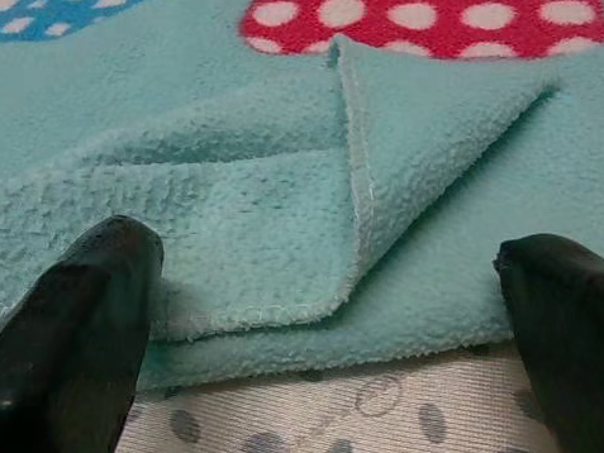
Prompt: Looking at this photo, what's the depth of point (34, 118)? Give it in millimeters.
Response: 178 millimeters

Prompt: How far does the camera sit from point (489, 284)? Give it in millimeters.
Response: 112 millimeters

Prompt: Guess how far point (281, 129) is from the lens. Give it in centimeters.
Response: 14 centimeters

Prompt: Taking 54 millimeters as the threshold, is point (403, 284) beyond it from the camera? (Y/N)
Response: Y

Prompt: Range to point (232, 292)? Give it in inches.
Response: 4 inches

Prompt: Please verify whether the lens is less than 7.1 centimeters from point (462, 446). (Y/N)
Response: N

